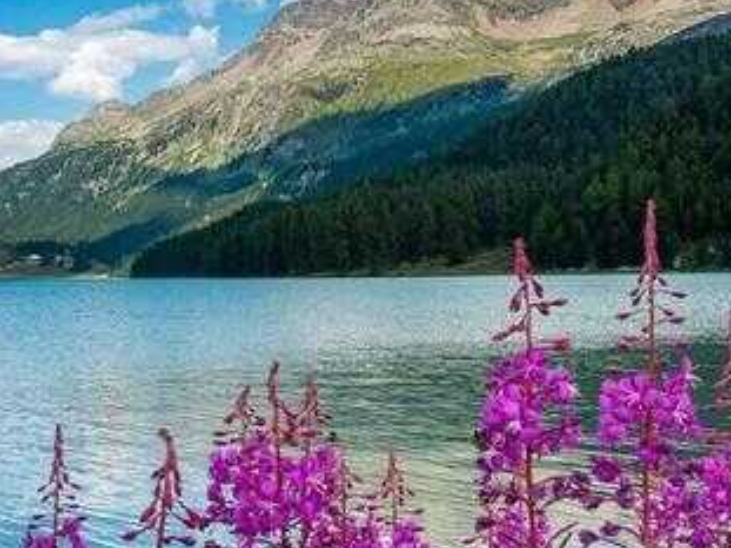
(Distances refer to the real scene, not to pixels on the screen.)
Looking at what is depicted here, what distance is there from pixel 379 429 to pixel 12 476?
14641mm

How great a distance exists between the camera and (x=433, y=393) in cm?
5403

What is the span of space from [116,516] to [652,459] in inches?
989

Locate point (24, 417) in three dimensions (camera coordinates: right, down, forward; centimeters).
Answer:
(-1694, 715, 5198)

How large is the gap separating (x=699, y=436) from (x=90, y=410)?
158 feet

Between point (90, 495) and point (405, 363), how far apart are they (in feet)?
119

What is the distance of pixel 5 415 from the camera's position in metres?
53.1

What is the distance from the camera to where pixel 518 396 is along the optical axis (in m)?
6.57

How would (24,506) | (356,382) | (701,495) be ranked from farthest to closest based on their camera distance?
(356,382)
(24,506)
(701,495)

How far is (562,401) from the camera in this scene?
259 inches

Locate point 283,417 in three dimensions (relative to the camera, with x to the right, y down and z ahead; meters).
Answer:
(-0.59, 1.03, 7.58)

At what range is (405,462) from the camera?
3693 centimetres

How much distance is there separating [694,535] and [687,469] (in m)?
0.61

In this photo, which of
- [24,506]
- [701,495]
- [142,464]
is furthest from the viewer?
[142,464]

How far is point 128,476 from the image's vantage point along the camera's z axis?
36.7m

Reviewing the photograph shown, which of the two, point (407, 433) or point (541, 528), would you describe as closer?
point (541, 528)

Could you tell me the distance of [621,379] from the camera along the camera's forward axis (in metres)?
8.39

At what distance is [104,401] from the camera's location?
5652 cm

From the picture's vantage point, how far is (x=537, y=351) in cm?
669

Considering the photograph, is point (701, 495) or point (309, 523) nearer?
point (309, 523)

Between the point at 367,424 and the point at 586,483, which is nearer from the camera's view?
the point at 586,483

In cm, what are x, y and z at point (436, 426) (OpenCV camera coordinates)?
(287, 636, 4419)

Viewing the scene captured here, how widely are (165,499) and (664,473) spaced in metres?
4.76
